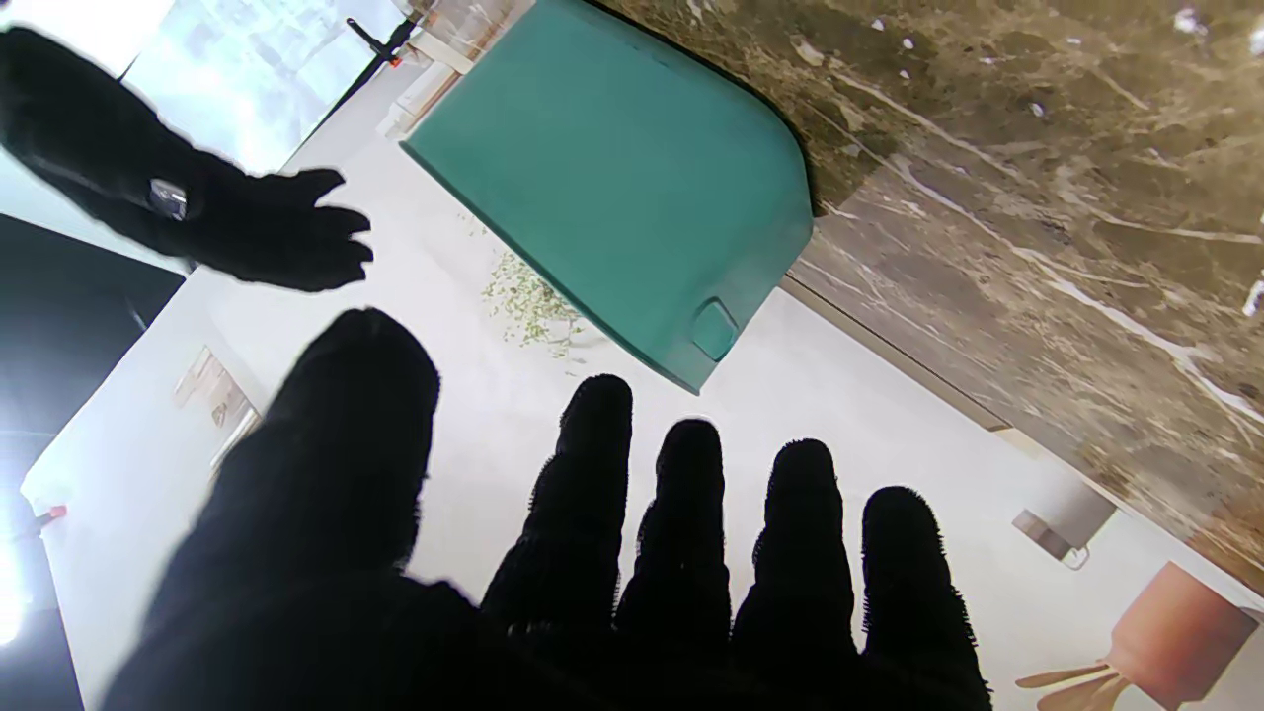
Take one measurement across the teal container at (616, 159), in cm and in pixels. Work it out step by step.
Real span ≈ 23.6 cm
Edge pixels: (491, 49), (769, 293)
Apparent span = √((769 - 491)² + (293 - 49)²) = 370 px
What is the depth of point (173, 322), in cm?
96.0
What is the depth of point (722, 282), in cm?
29.9
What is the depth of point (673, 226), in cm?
27.1
